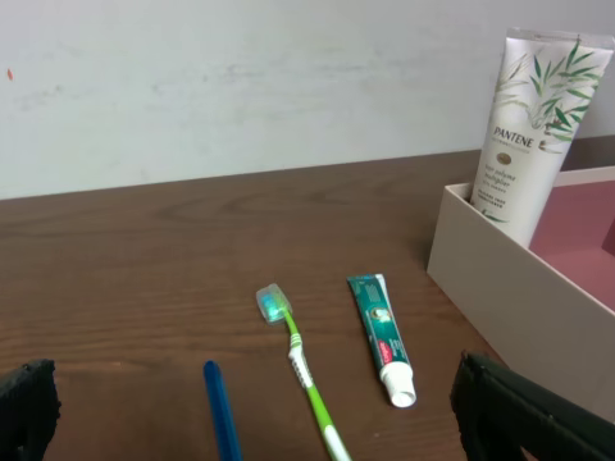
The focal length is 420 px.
Prompt: the 3d offset from hand to the white Pantene tube near (555, 62) in hand frame
[a] right 19.4 cm / up 5.4 cm / forward 20.9 cm
[b] right 19.4 cm / down 5.4 cm / forward 20.9 cm
[c] left 19.4 cm / down 5.4 cm / forward 20.9 cm
[d] left 19.4 cm / up 5.4 cm / forward 20.9 cm
Response: [a]

Prompt: Does the end effector have to travel left to line up with the toothbrush near (273, 302)?
[a] No
[b] Yes
Response: [a]

Prompt: How far do the arm's fingertips sit from the small toothpaste tube near (367, 286)?
[a] 29.2 cm
[b] 6.2 cm
[c] 2.9 cm
[d] 13.5 cm
Response: [a]

Prompt: Would the hand remain short of the toothbrush near (273, 302) following a 43 cm forward move along its axis?
[a] Yes
[b] No
Response: [b]

